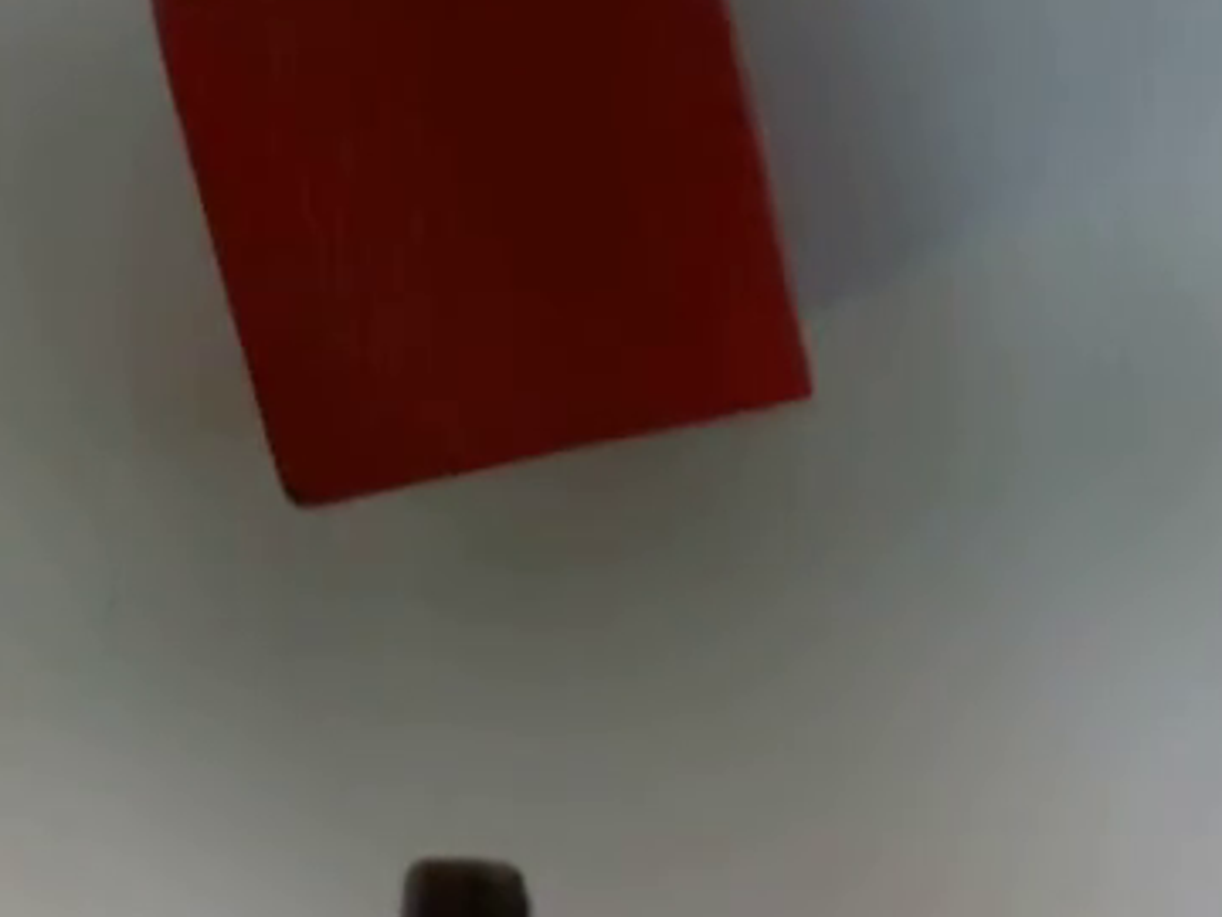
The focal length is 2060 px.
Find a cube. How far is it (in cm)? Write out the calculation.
Position in the image: (480, 157)
Edges: (212, 244), (749, 110)
Size in the image = sqrt((749 - 212)^2 + (244 - 110)^2) = 553 px
True size: about 4.8 cm
Distance = focal length * true size / size in the image = 2060 * 4.8 / 553 = 17.9 cm
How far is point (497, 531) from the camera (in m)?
0.24
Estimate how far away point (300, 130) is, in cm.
18.3
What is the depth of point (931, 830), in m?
0.23
